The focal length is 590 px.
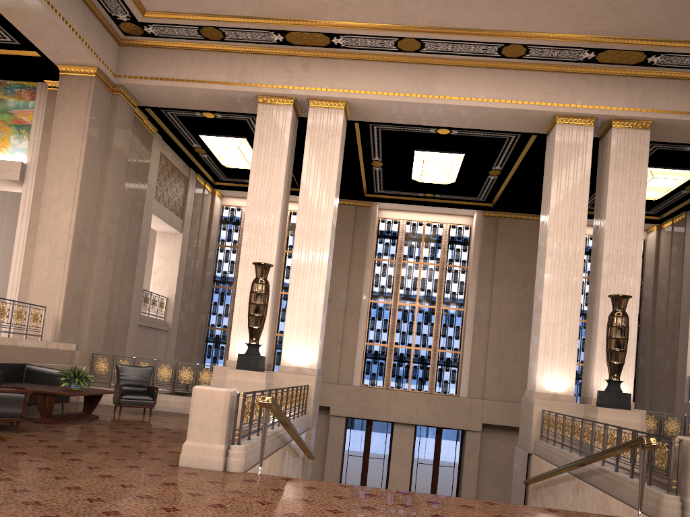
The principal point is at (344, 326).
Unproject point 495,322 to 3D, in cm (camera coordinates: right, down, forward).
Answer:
(448, -11, 1767)

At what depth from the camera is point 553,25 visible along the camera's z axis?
1010 cm

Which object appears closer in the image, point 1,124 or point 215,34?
point 215,34

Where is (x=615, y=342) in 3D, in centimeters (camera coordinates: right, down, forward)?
(433, 25, 951)

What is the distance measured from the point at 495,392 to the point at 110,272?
11082 millimetres

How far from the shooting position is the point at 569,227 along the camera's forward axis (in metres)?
11.1

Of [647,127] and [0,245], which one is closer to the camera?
[647,127]

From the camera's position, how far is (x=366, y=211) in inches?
720

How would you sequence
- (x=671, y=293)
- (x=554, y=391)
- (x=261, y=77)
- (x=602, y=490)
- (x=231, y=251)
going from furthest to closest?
(x=231, y=251)
(x=671, y=293)
(x=261, y=77)
(x=554, y=391)
(x=602, y=490)

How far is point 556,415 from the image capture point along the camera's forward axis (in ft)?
31.8

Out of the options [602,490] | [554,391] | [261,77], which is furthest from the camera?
[261,77]

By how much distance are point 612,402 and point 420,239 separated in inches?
405

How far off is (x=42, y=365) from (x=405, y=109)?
324 inches

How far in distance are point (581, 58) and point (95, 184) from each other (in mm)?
9503

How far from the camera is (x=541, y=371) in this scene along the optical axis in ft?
35.8

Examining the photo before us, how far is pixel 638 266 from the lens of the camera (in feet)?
35.9

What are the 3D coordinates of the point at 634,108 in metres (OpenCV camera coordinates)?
(5.37, -4.05, 11.02)

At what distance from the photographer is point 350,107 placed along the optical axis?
11857 millimetres

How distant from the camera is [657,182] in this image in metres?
14.1

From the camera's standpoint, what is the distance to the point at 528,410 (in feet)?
36.0

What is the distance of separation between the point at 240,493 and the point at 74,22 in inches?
367

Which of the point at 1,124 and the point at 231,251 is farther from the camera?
the point at 231,251

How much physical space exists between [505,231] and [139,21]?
11.4 meters
